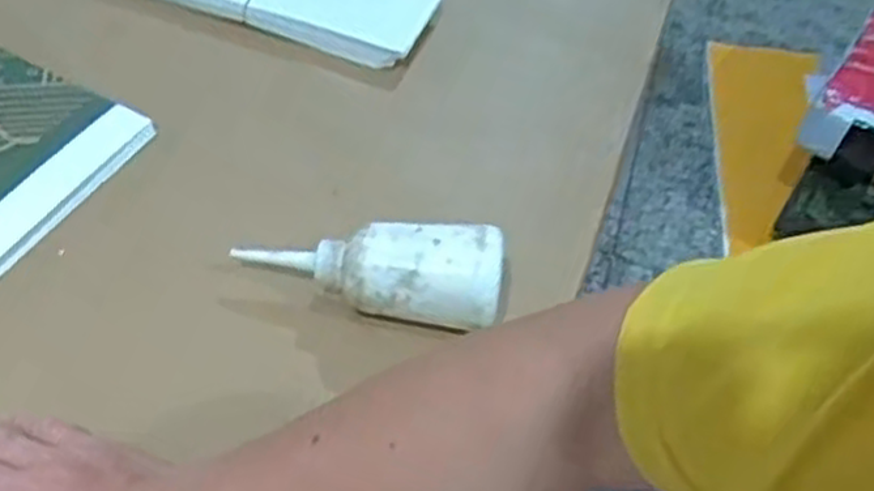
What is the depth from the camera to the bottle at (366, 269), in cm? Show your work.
Opposite edges: (229, 255), (505, 266)
Real span across the line of sight: about 16.9 cm
Apparent span = sqrt((505 - 229)^2 + (266 - 255)^2) = 276 px
Focal length: about 920 px
Distance = focal length * real span / apparent span = 920 * 16.9 / 276 = 56.3 cm
